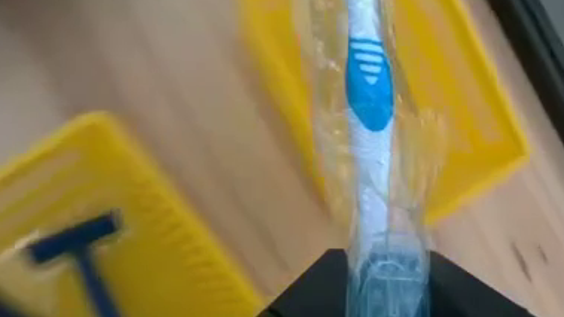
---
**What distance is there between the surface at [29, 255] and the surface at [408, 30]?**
Roughly 0.233 m

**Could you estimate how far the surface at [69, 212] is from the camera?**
Roughly 0.234 m

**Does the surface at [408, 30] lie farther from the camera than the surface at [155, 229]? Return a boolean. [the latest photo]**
True

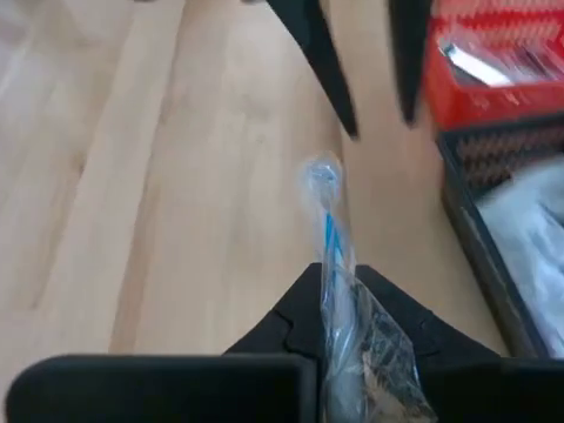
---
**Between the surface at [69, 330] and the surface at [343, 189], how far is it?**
Roughly 0.181 m

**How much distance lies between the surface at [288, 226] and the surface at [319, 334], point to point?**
Roughly 0.172 m

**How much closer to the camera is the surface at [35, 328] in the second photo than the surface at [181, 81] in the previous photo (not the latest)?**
0.046 m

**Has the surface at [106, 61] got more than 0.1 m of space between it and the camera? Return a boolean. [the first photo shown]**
True

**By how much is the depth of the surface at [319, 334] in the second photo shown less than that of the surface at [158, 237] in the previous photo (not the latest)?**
0.174 m

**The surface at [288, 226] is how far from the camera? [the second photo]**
Roughly 0.242 m

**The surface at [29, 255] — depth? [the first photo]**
Roughly 0.228 m

